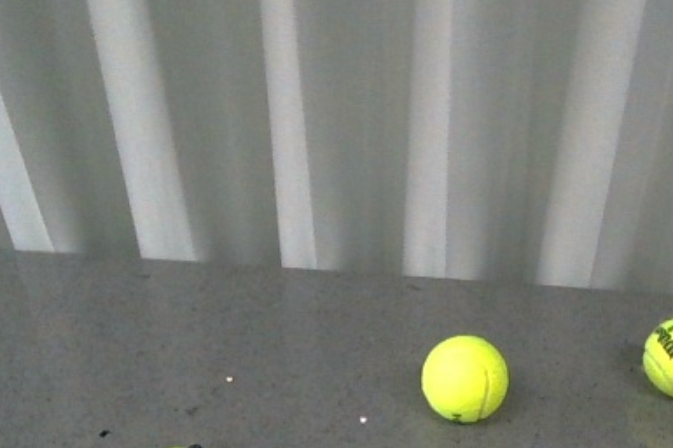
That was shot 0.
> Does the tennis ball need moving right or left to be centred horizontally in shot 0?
left
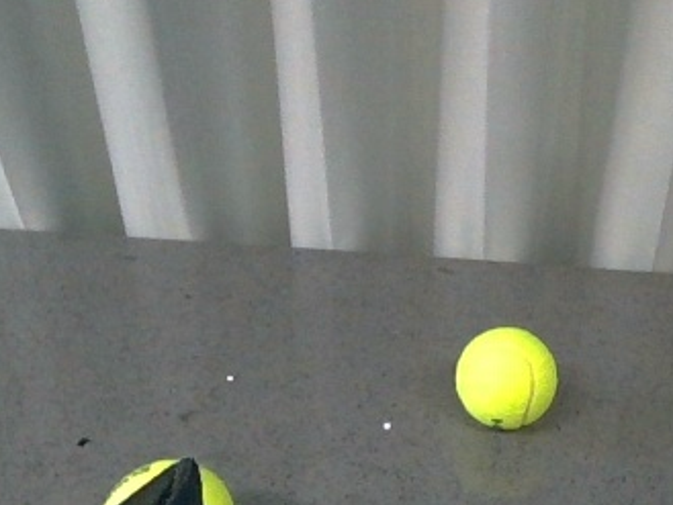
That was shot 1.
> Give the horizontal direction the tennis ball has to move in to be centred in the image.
left
